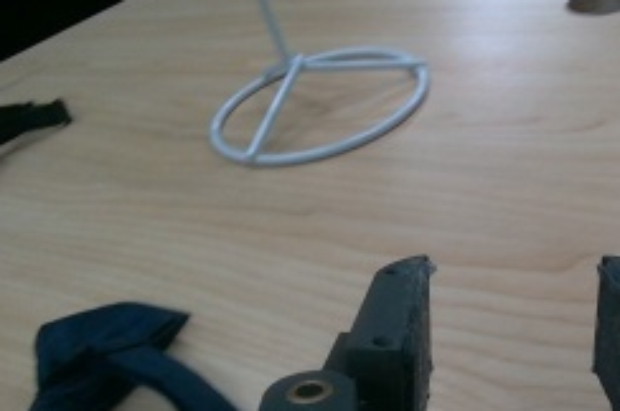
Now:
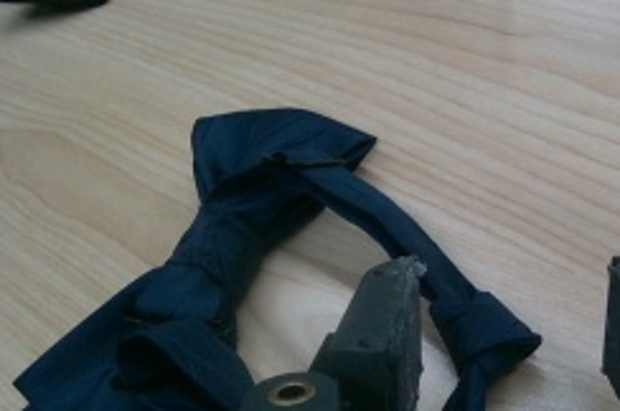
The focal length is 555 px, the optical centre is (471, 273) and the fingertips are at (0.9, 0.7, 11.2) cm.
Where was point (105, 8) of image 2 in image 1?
out of view
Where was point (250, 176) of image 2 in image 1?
[74, 364]
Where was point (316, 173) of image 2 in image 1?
[122, 355]
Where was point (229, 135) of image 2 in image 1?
[67, 332]
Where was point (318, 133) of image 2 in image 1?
[138, 319]
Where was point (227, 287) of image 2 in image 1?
out of view
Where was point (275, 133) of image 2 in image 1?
[104, 325]
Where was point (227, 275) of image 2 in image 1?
out of view
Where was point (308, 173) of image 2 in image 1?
[114, 357]
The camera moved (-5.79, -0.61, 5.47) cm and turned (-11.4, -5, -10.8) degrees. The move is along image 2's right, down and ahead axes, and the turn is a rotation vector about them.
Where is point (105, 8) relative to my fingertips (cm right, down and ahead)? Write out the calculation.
Same point in image 1: out of view, so can't triangulate
Depth: about 24.7 cm
Right of the camera: about -16.5 cm
Down from the camera: about -12.0 cm
From the fingertips = (right, down, depth) - fingertips = (-16.5, -12.0, 24.7) - (0.9, 0.7, 11.2) = (-17.4, -12.7, 13.5) cm
Is that point where the fingertips would close? no
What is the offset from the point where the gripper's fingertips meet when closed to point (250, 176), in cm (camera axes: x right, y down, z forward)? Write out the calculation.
Same point in image 1: (74, 364)
Lens distortion: small
With the camera's turn undone = (74, 364) rotated by (11.4, 5, 10.8) degrees = (144, 184)
Disparity in x = 144 - 250 = -106 px
Pixels from centre = 144 - 471 = -327 px
Depth = (focal length * move right - pixels from centre * move ahead) / disparity = (555 * (-5.79) - (-327) * 5.47) / (-106) = (-3213.45 - (-1788.69)) / (-106) = -1424.76 / (-106) = 13.4 cm
Right of the camera = (x - centre x) * depth / focal length = (250 - 471) * 13.4 / 555 = -5.3 cm
Down from the camera = (y - centre y) * depth / focal length = (176 - 273) * 13.4 / 555 = -2.3 cm
From the fingertips = (right, down, depth) - fingertips = (-5.3, -2.3, 13.4) - (0.9, 0.7, 11.2) = (-6.2, -3.0, 2.2) cm
Is that point where the fingertips would close? no
